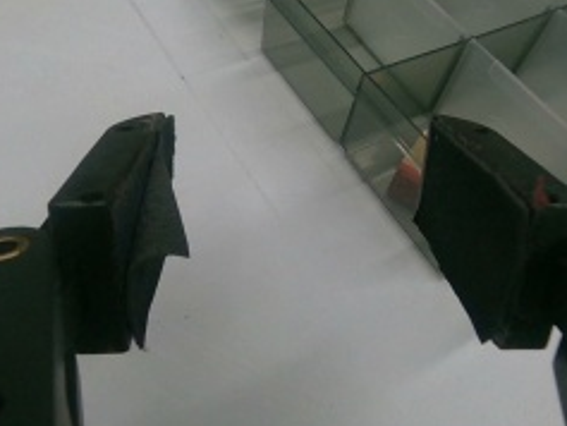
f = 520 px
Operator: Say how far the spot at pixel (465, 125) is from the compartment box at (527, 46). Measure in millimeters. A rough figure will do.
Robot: The distance is about 141 mm.
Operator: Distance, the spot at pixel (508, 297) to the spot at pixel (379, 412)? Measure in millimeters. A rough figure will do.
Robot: The distance is about 83 mm.
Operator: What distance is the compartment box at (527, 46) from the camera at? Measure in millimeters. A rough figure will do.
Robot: Close to 215 mm.
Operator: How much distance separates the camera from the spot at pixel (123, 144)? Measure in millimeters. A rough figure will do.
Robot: 93 mm or so.
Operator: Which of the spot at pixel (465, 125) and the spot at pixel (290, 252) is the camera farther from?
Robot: That would be the spot at pixel (290, 252).
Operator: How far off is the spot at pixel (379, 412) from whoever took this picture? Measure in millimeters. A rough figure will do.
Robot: It's roughly 155 mm from the lens.
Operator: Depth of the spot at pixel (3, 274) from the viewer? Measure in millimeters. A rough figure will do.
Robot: About 69 mm from the camera.
